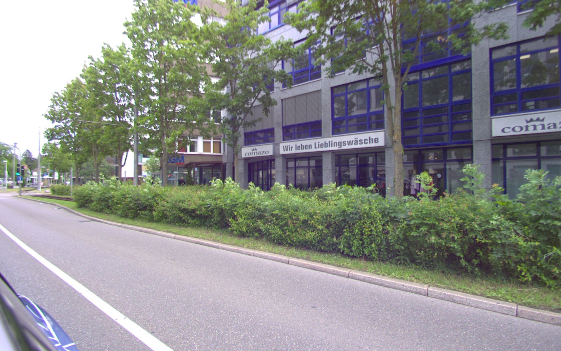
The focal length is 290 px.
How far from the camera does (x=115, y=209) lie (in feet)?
41.1

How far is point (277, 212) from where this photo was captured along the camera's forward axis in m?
6.28

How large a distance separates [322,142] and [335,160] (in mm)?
1326

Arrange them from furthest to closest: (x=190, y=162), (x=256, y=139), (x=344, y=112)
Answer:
(x=190, y=162), (x=256, y=139), (x=344, y=112)

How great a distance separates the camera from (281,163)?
63.5 ft

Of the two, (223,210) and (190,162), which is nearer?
(223,210)

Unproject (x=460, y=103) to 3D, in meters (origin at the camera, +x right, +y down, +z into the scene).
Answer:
(8.34, -3.12, 13.19)

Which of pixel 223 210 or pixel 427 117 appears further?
pixel 427 117

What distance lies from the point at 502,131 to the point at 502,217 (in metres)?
9.60

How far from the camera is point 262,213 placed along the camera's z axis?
753 cm

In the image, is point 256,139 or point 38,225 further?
point 256,139

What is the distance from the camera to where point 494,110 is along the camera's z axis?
12048mm

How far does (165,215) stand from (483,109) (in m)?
13.2

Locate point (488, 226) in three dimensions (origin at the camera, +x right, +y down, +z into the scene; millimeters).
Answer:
(2907, 698, 4000)

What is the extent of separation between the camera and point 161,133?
2584cm

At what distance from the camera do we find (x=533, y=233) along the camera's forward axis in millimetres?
3800

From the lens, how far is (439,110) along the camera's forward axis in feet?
45.1

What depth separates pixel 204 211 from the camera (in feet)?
27.2

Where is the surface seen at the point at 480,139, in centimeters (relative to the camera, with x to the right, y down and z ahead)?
(857, -141, 1222)

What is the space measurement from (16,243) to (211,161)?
2504 centimetres

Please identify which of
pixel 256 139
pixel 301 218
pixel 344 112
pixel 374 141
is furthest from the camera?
pixel 256 139

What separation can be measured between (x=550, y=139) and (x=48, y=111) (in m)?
44.5

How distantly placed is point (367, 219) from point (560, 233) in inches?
97.5
